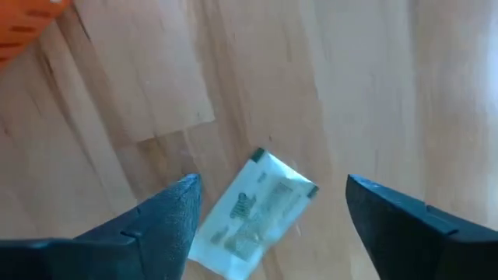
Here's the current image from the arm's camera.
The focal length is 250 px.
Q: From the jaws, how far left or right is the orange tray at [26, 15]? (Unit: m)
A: 0.082 m to the left.
